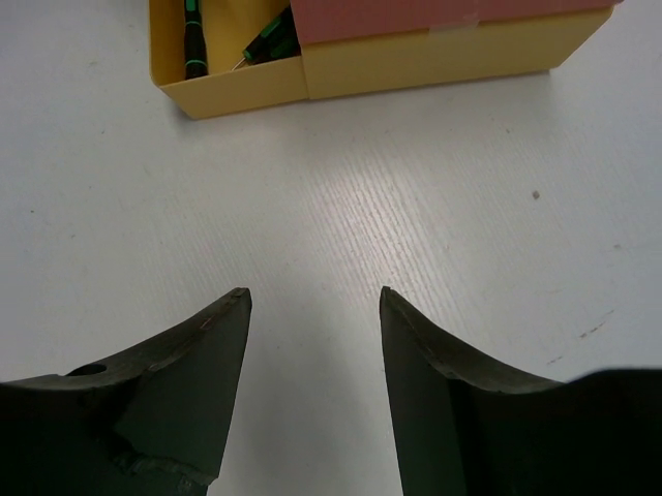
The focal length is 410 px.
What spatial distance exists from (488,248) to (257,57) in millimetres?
237

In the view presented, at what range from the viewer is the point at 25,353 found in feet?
1.03

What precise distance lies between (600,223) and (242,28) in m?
0.33

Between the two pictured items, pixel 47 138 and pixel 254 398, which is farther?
pixel 47 138

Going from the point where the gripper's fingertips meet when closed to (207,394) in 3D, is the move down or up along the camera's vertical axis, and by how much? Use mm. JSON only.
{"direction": "down", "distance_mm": 18}

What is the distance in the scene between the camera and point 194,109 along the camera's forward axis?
30.5 cm

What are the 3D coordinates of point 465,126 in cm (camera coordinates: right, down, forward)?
(10.7, -10.2, 32.2)

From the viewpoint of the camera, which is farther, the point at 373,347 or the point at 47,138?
the point at 47,138

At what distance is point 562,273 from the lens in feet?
1.02

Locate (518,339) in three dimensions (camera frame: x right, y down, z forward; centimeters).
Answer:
(14.3, 6.5, 30.7)

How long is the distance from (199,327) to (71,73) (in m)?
0.34

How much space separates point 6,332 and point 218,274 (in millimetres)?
174

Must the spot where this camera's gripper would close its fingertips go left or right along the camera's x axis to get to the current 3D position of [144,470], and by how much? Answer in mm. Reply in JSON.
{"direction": "left", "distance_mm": 27}

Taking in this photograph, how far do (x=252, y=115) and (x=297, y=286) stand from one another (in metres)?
0.14

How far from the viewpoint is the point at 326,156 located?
12.70 inches

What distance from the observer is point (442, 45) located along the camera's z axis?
10.49 inches

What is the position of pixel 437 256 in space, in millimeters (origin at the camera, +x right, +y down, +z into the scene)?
(82, 2, 313)

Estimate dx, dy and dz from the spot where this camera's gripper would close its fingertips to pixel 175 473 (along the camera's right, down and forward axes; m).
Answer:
(-0.026, 0.028, -0.068)

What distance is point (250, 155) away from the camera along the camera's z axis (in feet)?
1.06

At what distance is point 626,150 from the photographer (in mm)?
317

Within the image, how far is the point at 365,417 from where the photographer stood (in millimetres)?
304

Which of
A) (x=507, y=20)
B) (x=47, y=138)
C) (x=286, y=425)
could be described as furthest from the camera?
(x=47, y=138)

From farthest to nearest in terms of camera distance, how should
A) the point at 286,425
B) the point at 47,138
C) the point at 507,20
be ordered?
the point at 47,138 > the point at 286,425 > the point at 507,20

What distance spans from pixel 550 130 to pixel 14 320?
1.480 ft

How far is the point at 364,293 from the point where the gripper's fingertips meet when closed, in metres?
0.17

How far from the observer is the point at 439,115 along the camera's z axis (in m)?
0.32
